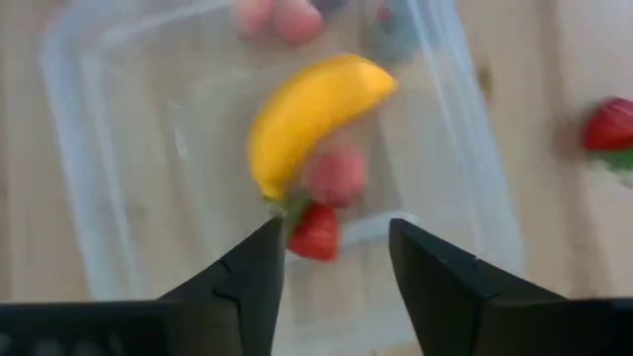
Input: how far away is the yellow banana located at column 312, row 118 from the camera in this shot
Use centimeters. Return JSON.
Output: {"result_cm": 16.4}
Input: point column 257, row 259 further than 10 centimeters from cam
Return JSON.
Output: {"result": false}
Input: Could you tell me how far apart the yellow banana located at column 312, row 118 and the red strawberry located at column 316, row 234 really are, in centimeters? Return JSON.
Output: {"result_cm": 5.9}
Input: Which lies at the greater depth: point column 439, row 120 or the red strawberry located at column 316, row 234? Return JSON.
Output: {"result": "point column 439, row 120"}
